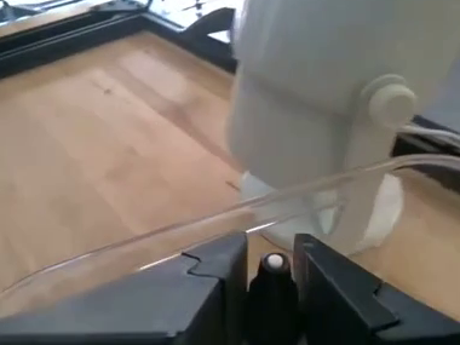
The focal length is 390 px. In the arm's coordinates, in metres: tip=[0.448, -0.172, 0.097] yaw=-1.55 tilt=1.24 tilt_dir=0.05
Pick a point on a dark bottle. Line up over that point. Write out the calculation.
Dark bottle: at (274, 314)
Going straight down, the gripper lands: below the image
Error right in the image ≈ -0.001 m
Error up in the image ≈ -0.024 m (measured parallel to the ground, though from here the point appears above the landing spot)
Image right, in the arm's axes = (cos(yaw), sin(yaw)) = (cos(-1.55), sin(-1.55)) = (0.021, -1.000)
Image up, in the arm's axes = (-sin(yaw), cos(yaw)) = (1.000, 0.021)
Move = error right × image right + error up × image up = -0.001 × (0.021, -1.000) + (-0.024) × (1.000, 0.021) = (-0.024, 0.000) m
Target = tip + move = (0.448, -0.172) + (-0.024, 0.000) = (0.424, -0.172) m
Distance to move = √((-0.024)² + 0.000²) = 0.024 m
Lined up before moving (within 0.02 m)? 0.024 ≥ 0.02, so no
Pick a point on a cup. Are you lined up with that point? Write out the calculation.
Cup: at (351, 72)
Going straight down, the gripper lands: below the image
Error right in the image ≈ 0.037 m
Error up in the image ≈ 0.076 m
Image right, in the arm's axes = (cos(yaw), sin(yaw)) = (cos(-1.55), sin(-1.55)) = (0.021, -1.000)
Image up, in the arm's axes = (-sin(yaw), cos(yaw)) = (1.000, 0.021)
Move = error right × image right + error up × image up = 0.037 × (0.021, -1.000) + 0.076 × (1.000, 0.021) = (0.077, -0.035) m
Target = tip + move = (0.448, -0.172) + (0.077, -0.035) = (0.525, -0.207) m
Distance to move = √(0.077² + (-0.035)²) = 0.085 m
Lined up (within 0.02 m)? 0.085 ≥ 0.02, so no
